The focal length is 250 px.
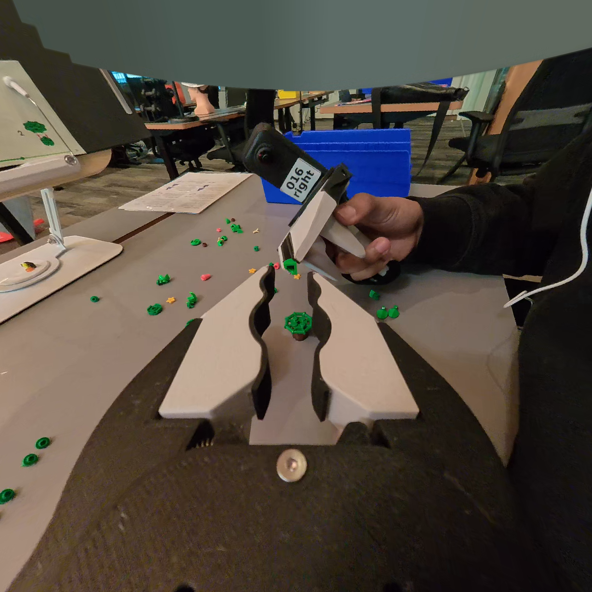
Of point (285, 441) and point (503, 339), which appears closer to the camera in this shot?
point (285, 441)

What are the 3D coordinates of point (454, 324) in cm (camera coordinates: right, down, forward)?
(16.2, 2.9, 25.4)

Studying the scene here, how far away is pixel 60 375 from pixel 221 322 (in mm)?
251

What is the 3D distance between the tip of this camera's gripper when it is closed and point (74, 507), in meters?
0.126

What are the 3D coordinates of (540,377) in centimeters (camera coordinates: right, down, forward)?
(17.1, 5.7, 17.4)

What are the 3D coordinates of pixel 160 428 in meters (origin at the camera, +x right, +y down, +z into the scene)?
(-0.033, 0.032, 0.060)

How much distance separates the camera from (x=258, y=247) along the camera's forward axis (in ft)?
1.276

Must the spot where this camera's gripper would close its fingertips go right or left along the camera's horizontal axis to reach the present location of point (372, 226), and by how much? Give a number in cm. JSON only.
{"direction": "right", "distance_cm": 7.6}

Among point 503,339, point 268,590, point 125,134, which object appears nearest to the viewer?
point 268,590

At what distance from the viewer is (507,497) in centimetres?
5.0

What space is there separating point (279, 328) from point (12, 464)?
0.224m

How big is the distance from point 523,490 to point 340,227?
0.200 metres

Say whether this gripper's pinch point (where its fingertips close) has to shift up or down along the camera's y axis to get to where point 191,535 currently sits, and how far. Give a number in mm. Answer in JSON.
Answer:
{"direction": "down", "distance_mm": 54}

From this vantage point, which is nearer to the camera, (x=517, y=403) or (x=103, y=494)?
(x=103, y=494)

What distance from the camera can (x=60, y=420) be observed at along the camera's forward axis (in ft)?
0.667

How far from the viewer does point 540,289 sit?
0.678ft

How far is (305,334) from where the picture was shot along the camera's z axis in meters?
0.244

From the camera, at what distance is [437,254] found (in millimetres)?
298

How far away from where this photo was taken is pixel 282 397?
206 millimetres

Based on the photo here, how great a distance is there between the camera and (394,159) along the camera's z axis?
404 millimetres

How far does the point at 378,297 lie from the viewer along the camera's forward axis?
0.940ft

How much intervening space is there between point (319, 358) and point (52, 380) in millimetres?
286

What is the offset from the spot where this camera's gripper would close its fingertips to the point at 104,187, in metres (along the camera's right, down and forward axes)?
(-2.444, -1.368, 3.025)

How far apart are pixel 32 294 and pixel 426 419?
471 mm

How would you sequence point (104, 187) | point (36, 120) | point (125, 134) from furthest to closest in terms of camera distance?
point (104, 187), point (125, 134), point (36, 120)

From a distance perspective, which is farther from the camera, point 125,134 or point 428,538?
point 125,134
